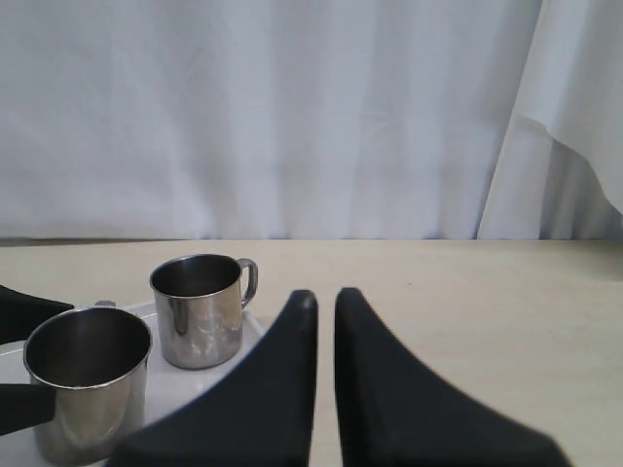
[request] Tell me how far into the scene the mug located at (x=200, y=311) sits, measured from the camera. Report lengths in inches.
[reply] Looking through the camera, the mug located at (x=200, y=311) is about 16.5 inches away.
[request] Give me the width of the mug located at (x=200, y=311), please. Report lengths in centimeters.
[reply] Measured across, the mug located at (x=200, y=311) comes to 8.2 centimeters.
